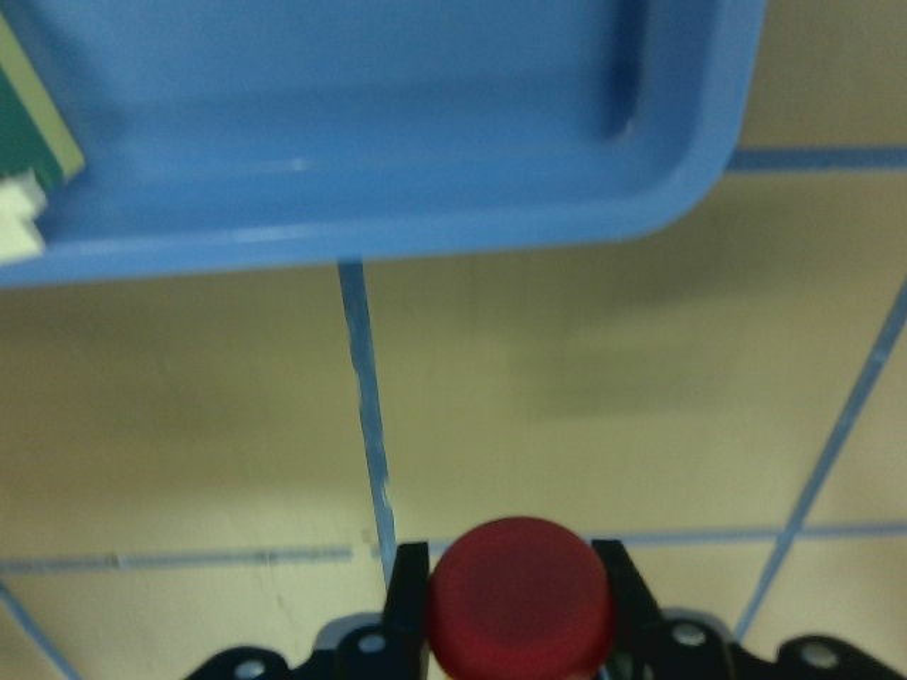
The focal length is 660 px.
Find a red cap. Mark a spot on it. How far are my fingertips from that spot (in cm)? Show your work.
Where the fingertips would meet: at (508, 578), depth ≈ 16.0 cm
Red cap: at (517, 591), depth ≈ 12.7 cm
Ahead = object depth - fingertip depth = 12.7 - 16.0 = -3.3 cm
Right of the fingertips ≈ -0.1 cm
Down from the fingertips ≈ -0.9 cm
Total distance = √(ahead² + right² + down²) = √((-3.3)² + (-0.1)² + (-0.9)²) = 3.4 cm
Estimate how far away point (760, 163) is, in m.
0.245
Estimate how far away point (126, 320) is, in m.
0.279
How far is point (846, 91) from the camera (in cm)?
22.9
